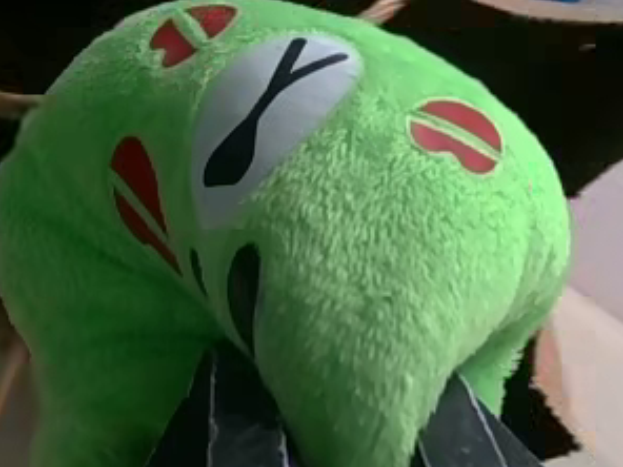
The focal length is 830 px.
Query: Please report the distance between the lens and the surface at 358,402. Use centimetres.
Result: Around 6.6cm
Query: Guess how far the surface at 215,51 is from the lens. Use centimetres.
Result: Around 9.3cm
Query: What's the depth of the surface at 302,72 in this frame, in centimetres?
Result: Around 8.7cm
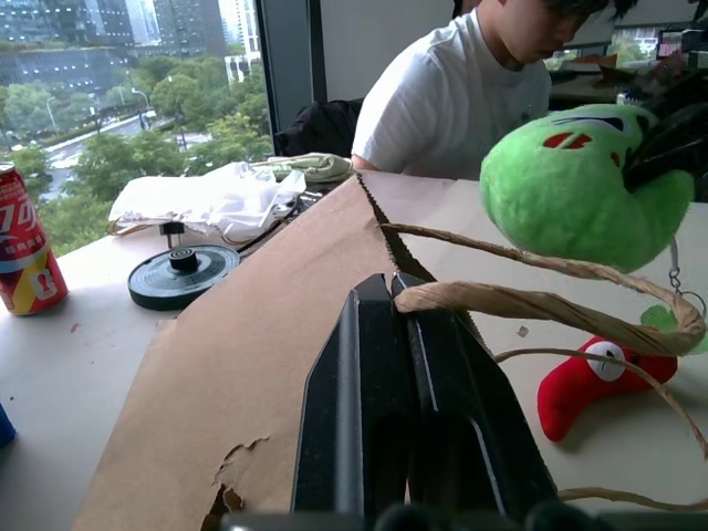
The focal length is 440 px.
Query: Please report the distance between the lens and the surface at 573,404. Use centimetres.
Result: Around 27.3cm
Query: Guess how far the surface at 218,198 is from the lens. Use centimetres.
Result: Around 57.1cm
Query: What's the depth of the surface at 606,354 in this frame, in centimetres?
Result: Around 27.6cm
